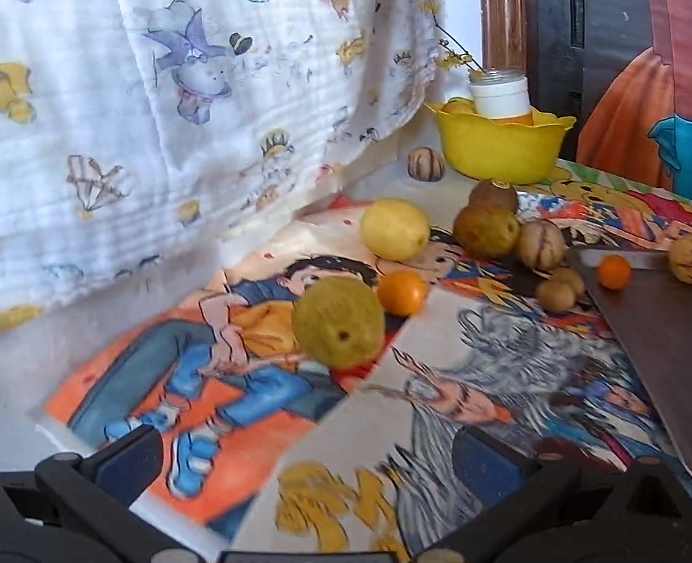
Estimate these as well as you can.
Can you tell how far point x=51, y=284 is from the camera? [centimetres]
19.8 cm
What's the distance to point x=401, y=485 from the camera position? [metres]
0.183 m
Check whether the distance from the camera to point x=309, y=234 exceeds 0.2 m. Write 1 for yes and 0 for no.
1
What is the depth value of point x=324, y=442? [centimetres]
20.6 cm
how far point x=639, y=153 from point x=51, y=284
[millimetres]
1031 mm
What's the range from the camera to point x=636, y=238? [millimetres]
435 mm
